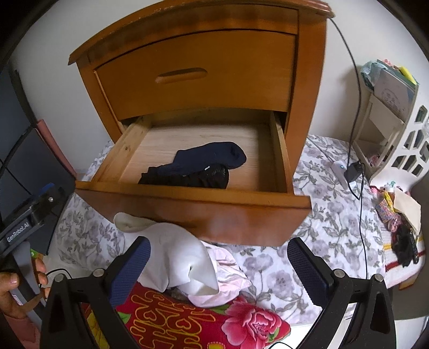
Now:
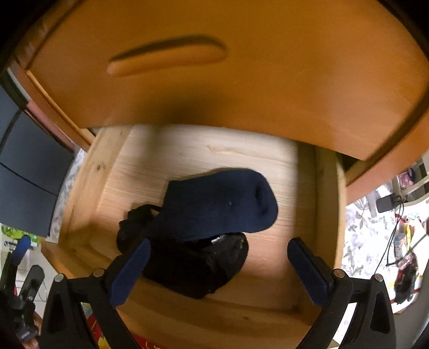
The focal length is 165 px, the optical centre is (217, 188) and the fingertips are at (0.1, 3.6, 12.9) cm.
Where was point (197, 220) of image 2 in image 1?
[195, 164]
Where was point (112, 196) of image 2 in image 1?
[134, 166]
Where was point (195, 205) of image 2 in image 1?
[193, 157]
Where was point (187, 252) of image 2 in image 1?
[189, 178]
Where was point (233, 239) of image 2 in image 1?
[218, 168]
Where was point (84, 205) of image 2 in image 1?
[114, 168]
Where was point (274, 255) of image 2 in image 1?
[247, 183]
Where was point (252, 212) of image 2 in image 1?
[229, 158]
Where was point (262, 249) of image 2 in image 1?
[238, 180]
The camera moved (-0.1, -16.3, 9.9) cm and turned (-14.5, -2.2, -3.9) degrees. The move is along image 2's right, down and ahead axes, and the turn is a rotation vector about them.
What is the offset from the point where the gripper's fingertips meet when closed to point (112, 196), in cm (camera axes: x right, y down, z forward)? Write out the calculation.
Match in image 1: (134, 166)
Lens distortion: too large to triangulate
Depth ≈ 23.6 cm
Right of the camera ≈ -17.7 cm
Down from the camera ≈ 1.3 cm
Offset = (right, down, depth) - fingertips = (-17.7, 1.3, 23.6) - (0.1, 3.6, 12.9) = (-17.8, -2.3, 10.7) cm
If I closed now, would that point be between the fingertips? no
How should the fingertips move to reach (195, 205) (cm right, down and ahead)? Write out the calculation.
Match in image 1: (193, 157)
Lens distortion: small
Without the rotation = (193, 157) rotated by (14.5, 2.2, 3.9) degrees = (202, 109)
Parallax in y = 109 - 205 = -96 px
Pixels from centre = 109 - 188 = -79 px
Depth = (focal length × move down - pixels from centre × move ahead) / parallax = (165 × (-16.3) - (-79) × 9.9) / (-96) = (-2689.5 - (-782.1)) / (-96) = -1907.4 / (-96) = 19.9 cm
Right of the camera = (x - centre x) × depth / focal length = (195 - 217) × 19.9 / 165 = -2.7 cm
Down from the camera = (y - centre y) × depth / focal length = (205 - 188) × 19.9 / 165 = 2.1 cm
Offset = (right, down, depth) - fingertips = (-2.7, 2.1, 19.9) - (0.1, 3.6, 12.9) = (-2.8, -1.5, 7.0) cm
If I closed now, would that point be between the fingertips? no
